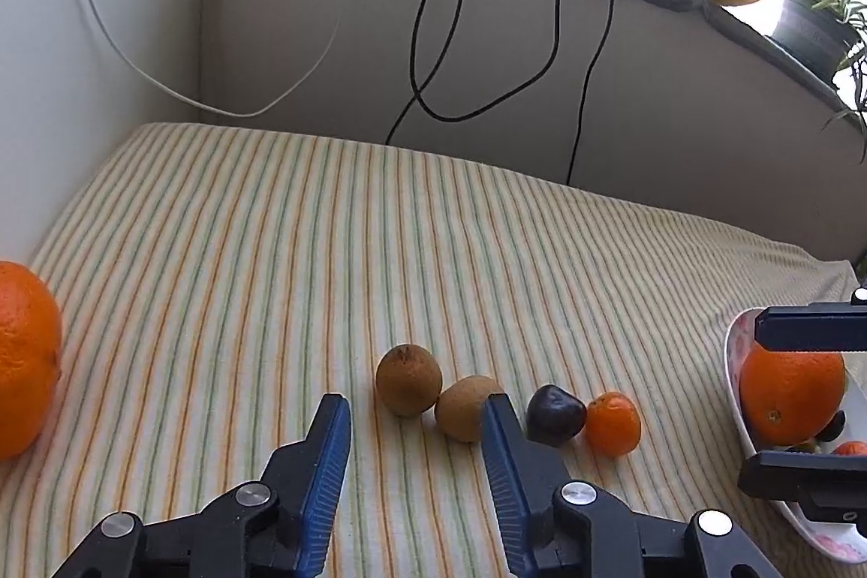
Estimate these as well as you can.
1. Looking at the kiwi at 406,377, how wide is it?
A) 1.4 inches
B) 1.0 inches
B) 1.0 inches
2. Which is at less depth: the striped cloth at 230,275 or the kiwi at 406,377?
A) the striped cloth
B) the kiwi
B) the kiwi
3. what is distance between the kiwi at 406,377 and the striped cloth at 230,275
A) 3.8 inches
B) 1.8 inches
A) 3.8 inches
